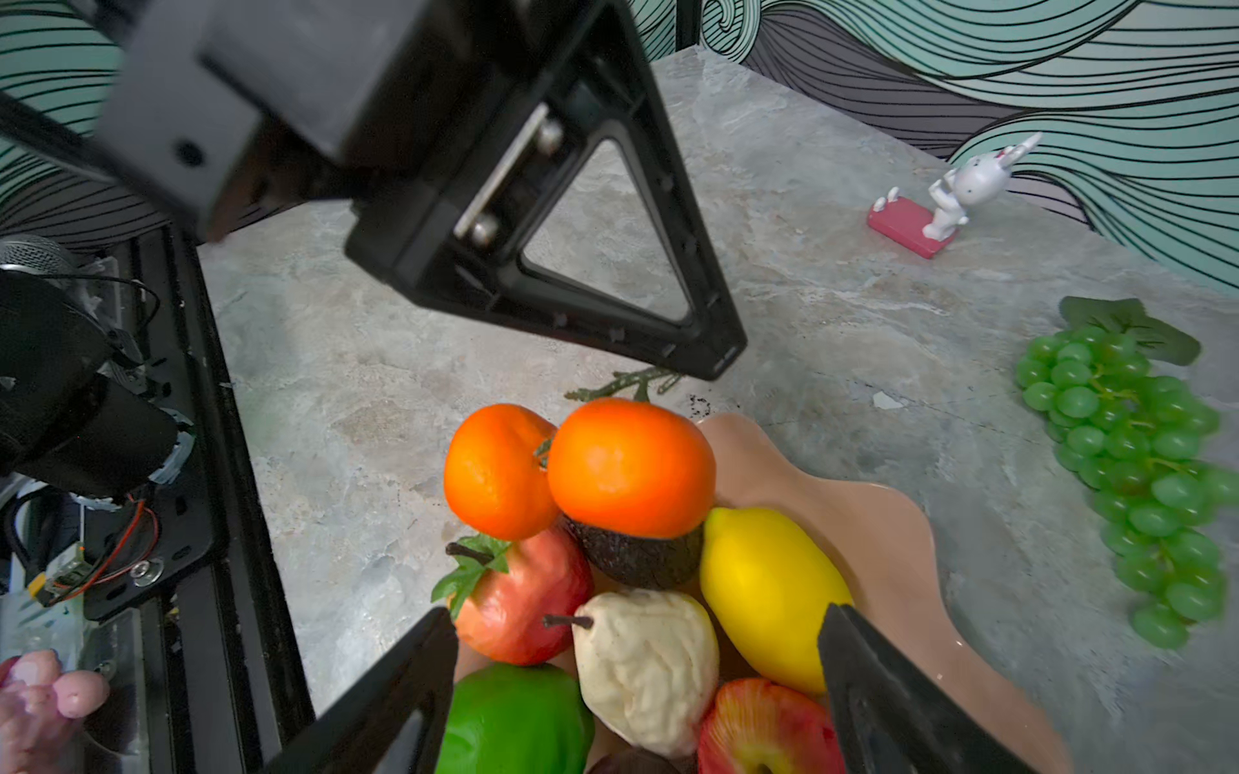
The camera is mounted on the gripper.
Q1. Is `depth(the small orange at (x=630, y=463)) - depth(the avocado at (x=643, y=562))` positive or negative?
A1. Negative

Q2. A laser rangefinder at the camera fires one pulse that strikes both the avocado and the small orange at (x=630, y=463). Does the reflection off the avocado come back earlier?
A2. No

